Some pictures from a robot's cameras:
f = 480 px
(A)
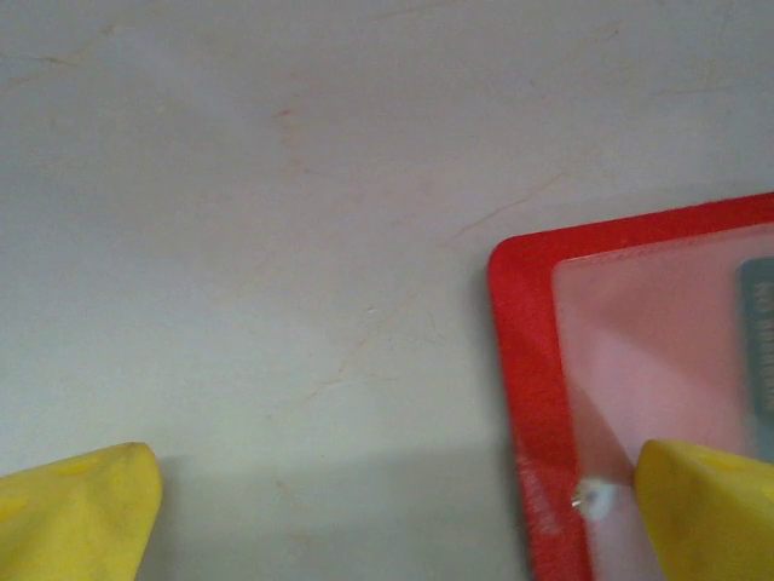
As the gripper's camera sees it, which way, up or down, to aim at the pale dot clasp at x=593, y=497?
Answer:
To point straight at the pale dot clasp at x=593, y=497, the robot's hand shifts in its camera picture down.
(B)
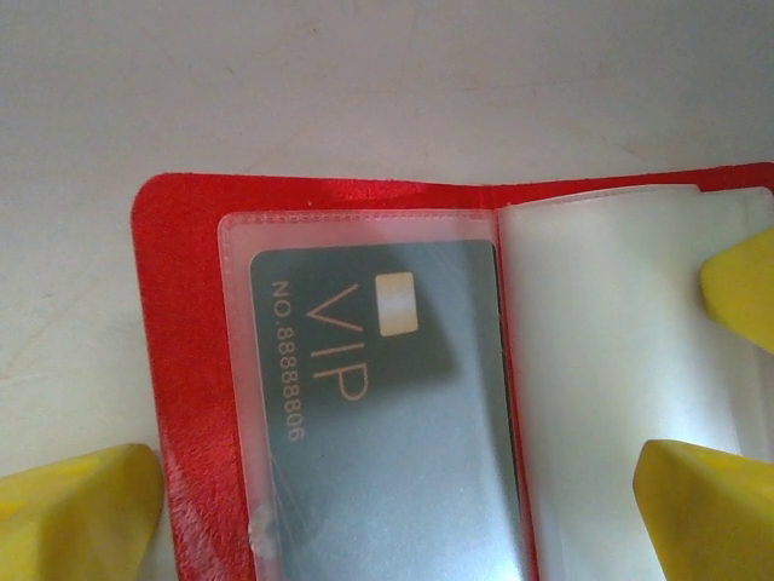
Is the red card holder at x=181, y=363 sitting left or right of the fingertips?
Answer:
To bring the tool in line with the red card holder at x=181, y=363, nudge it left.
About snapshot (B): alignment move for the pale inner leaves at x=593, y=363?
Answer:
For the TCP to aim directly at the pale inner leaves at x=593, y=363, the required in-plane correction is 4.6 cm to the right and 0.9 cm up.
